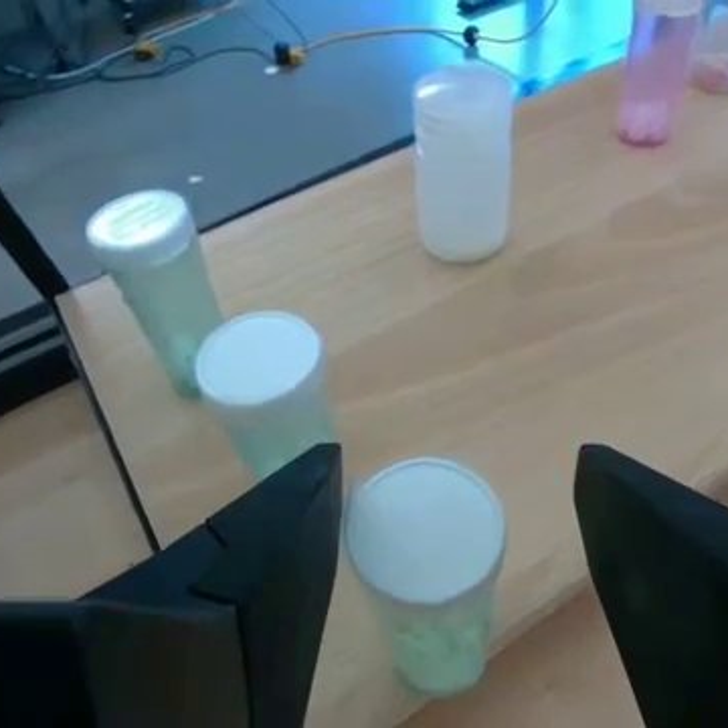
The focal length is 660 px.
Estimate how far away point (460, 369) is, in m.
0.209
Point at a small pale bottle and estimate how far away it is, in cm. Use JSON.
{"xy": [142, 235], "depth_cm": 17.2}
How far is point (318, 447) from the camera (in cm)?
10.5
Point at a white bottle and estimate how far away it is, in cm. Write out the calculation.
Position in the image: (462, 92)
Edge pixels: (464, 63), (464, 261)
Span in pixels = 261 − 63 = 198 px
Real span ≈ 6.6 cm
Distance from the camera = focal length × real span / span in pixels = 660 × 6.6 / 198 = 22.0 cm
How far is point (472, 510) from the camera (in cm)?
10.8
